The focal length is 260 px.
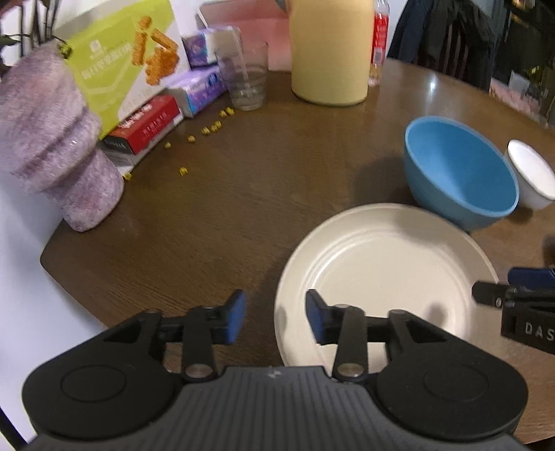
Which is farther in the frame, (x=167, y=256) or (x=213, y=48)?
(x=213, y=48)

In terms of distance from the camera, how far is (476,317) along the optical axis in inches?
6.76

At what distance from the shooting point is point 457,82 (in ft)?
1.615

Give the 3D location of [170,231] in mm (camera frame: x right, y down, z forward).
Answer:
(-121, 0, 281)

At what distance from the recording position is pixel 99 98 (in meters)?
0.273

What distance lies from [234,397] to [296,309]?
0.513 feet

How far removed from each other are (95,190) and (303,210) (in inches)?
10.37

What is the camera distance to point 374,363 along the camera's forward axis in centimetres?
17.8

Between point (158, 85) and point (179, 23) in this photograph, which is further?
point (179, 23)

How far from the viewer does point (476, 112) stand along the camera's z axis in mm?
404

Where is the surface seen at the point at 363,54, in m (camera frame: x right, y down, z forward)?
(0.142, -0.287, 0.333)

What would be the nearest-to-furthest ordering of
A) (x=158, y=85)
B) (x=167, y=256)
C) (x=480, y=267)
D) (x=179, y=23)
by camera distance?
(x=480, y=267) → (x=167, y=256) → (x=158, y=85) → (x=179, y=23)

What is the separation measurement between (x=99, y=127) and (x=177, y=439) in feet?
1.087

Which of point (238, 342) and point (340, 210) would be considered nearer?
point (238, 342)

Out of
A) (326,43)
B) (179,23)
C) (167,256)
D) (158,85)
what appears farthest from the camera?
(179,23)

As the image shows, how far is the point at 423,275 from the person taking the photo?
0.699 ft

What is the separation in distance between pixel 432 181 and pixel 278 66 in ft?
1.511

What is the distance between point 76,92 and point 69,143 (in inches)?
2.40

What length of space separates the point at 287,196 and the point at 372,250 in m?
0.115

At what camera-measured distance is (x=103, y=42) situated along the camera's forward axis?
225 mm

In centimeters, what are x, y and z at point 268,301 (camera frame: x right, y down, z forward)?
(-0.7, 6.4, 22.9)

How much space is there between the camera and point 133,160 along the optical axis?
34.5 cm

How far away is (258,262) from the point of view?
25.2cm
